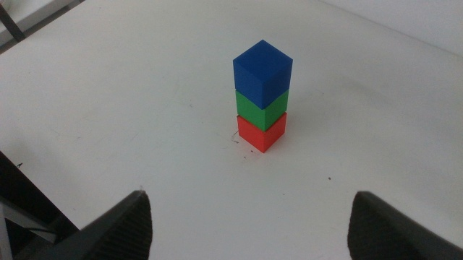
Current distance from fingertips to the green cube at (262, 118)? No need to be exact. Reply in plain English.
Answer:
The distance from the fingertips to the green cube at (262, 118) is 12 inches.
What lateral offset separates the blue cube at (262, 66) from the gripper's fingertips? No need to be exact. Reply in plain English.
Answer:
Laterally, the blue cube at (262, 66) lies away from the gripper tips by 1 inch right.
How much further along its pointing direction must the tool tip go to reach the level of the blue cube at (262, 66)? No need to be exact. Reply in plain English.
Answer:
Depth-wise, along the approach, the blue cube at (262, 66) lies in front of the fingers by 10 inches.
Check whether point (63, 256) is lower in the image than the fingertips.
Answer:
Yes.
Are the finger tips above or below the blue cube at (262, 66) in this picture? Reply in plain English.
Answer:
In the picture, the finger tips are below the blue cube at (262, 66).
